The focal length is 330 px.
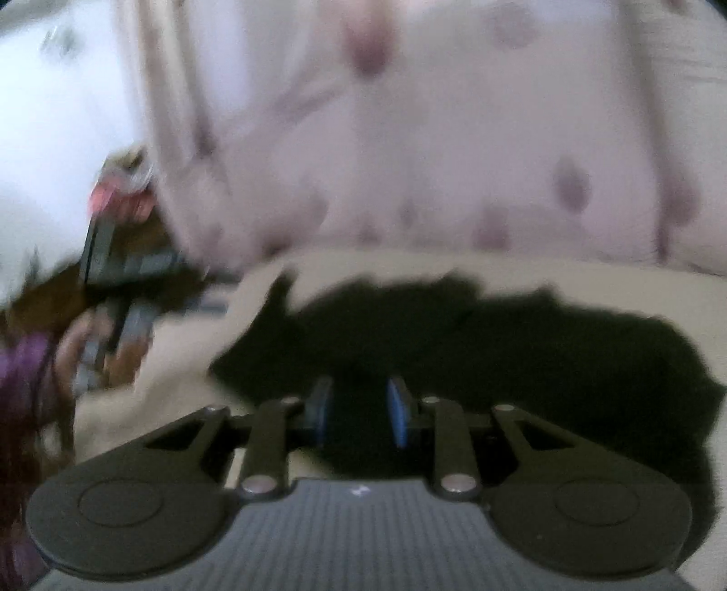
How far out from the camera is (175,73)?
74.4cm

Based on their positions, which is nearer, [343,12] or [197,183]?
[343,12]

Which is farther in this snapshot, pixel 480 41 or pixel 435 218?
pixel 435 218

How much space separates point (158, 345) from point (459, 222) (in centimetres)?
55.4

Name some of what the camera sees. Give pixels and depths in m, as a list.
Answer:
- garment [545, 354]: 0.242 m

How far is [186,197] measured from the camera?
41.83 inches

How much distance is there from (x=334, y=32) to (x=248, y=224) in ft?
1.849

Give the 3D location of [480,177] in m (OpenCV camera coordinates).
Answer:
(0.184, -0.187, 0.457)

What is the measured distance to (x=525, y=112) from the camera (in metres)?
0.360

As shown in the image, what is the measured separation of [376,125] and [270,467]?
543mm

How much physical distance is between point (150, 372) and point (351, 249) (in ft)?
1.493

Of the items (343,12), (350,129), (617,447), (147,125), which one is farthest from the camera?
(147,125)

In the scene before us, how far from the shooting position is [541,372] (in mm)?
228

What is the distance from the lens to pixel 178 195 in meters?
1.050

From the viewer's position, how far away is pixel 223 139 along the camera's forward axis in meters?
0.733

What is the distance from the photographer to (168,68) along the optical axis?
2.492 ft

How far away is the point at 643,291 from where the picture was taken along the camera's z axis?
0.283 m

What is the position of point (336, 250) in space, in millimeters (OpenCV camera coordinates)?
(-45, -118, 736)
